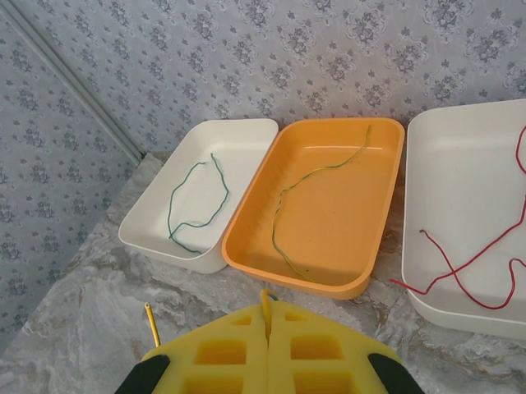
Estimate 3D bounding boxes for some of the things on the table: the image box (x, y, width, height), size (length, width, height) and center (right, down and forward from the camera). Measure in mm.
orange plastic tray: [222, 118, 182, 181]; [350, 247, 73]; [99, 7, 569] mm

